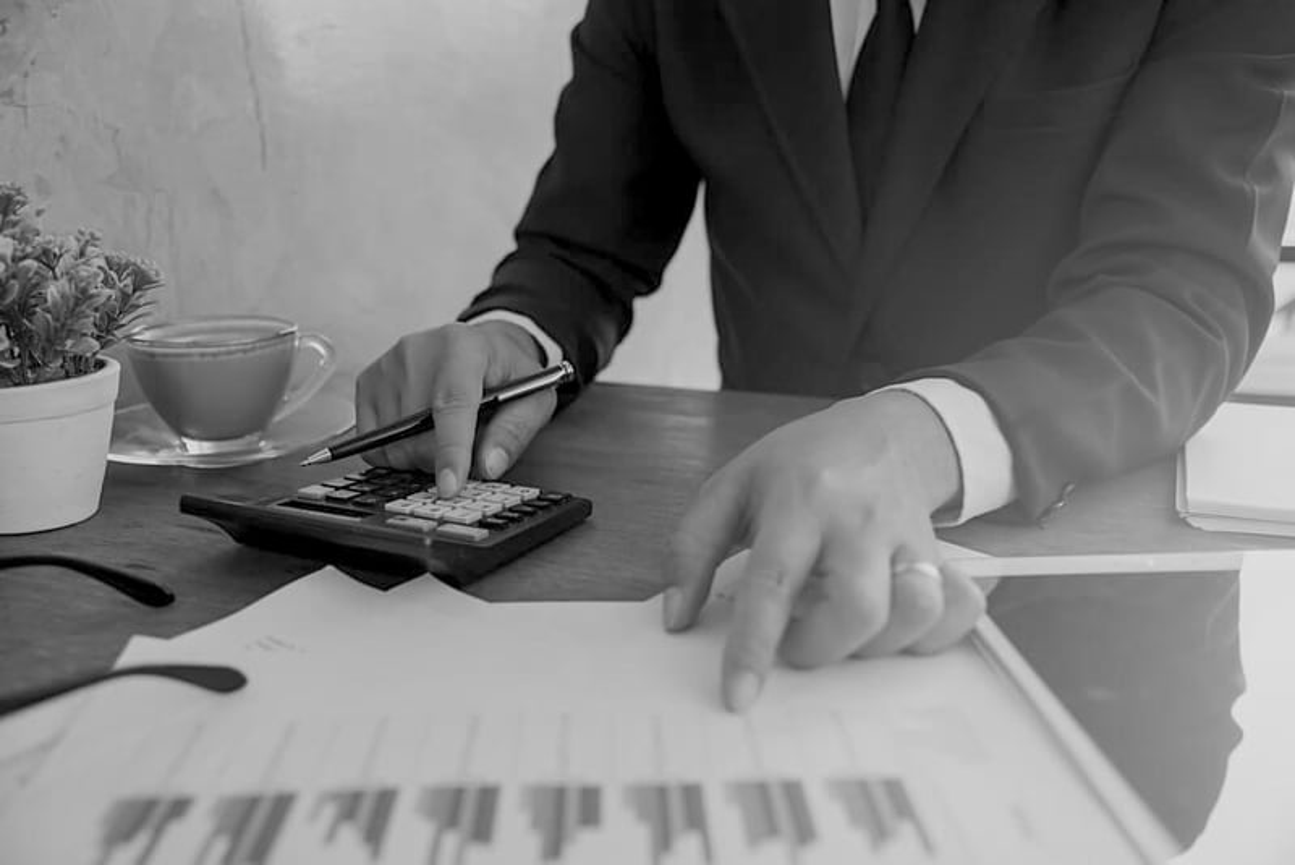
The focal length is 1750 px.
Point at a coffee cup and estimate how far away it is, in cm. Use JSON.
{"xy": [227, 376], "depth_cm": 91.6}
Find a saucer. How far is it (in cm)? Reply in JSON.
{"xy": [274, 443], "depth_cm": 96.2}
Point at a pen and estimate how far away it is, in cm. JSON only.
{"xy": [428, 420], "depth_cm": 87.3}
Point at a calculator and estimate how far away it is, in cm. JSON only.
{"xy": [400, 522], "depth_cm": 76.9}
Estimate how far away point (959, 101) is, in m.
1.048
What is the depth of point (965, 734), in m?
0.631
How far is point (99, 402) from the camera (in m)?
0.822
